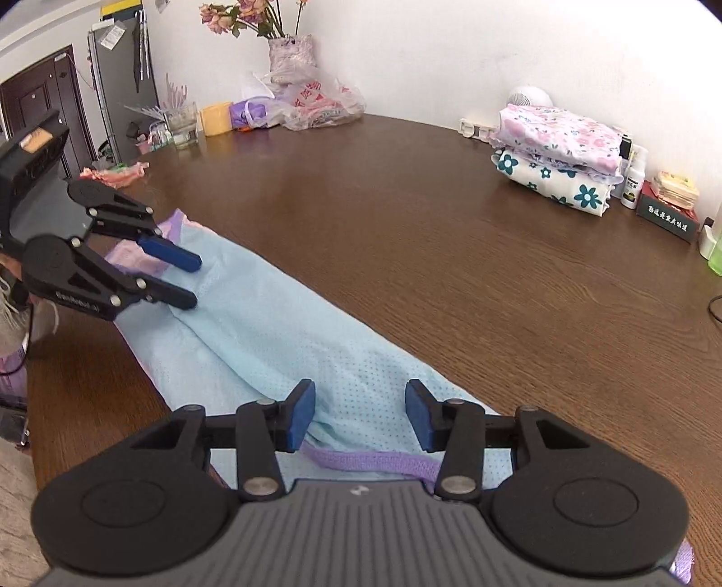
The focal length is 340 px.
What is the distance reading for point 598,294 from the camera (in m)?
0.238

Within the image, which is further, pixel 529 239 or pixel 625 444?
pixel 529 239

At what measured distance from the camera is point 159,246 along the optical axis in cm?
24.4

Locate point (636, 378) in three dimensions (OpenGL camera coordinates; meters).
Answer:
(0.192, -0.051, -0.174)

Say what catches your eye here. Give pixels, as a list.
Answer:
- purple band (375, 461)

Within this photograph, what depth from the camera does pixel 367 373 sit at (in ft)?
0.575

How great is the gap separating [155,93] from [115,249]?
298.9 centimetres

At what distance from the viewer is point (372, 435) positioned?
6.11 inches

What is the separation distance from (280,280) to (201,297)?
6.8 centimetres

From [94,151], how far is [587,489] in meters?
4.821

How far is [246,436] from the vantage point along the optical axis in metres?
0.075

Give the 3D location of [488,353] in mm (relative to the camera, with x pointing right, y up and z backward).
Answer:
(81, -30, -203)

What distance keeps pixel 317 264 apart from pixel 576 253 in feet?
0.818

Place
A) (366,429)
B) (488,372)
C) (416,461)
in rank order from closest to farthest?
(416,461) → (366,429) → (488,372)

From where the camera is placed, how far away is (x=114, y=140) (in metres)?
2.125

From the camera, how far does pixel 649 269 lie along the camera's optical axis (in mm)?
261

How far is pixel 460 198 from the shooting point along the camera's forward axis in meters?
0.367

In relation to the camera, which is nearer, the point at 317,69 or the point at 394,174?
the point at 394,174
